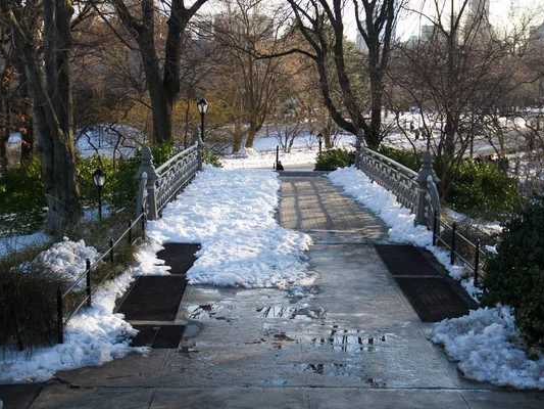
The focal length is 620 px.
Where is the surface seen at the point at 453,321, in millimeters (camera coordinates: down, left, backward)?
(1406, -2185, -7471)

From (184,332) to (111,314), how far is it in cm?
105

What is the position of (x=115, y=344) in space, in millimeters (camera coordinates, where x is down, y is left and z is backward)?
(1583, 1774, -7067)

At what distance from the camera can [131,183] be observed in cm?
1879

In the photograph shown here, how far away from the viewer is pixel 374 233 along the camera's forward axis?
13034 mm

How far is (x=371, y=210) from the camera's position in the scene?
15.7 metres

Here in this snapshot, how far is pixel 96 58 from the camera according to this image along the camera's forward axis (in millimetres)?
35775

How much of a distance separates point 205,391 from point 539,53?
4131 cm

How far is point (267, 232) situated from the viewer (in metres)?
12.3

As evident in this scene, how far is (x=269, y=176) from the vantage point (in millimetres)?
20922

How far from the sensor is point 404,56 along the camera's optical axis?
82.7 ft

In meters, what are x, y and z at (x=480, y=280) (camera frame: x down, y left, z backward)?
(1.12, -3.06, -9.13)

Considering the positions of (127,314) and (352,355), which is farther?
(127,314)

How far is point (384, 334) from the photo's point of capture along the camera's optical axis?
7.52m

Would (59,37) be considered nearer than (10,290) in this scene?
No

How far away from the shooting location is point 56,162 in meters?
18.2

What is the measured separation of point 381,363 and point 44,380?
3464 millimetres

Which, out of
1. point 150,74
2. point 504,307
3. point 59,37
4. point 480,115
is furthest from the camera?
point 150,74

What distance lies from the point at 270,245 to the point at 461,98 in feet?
35.6

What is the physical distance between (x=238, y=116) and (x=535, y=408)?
47667mm

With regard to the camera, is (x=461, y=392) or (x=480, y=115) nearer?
(x=461, y=392)

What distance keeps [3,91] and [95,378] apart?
24.1 meters

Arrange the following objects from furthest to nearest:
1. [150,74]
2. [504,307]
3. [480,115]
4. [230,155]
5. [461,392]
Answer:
[230,155] > [150,74] > [480,115] > [504,307] > [461,392]
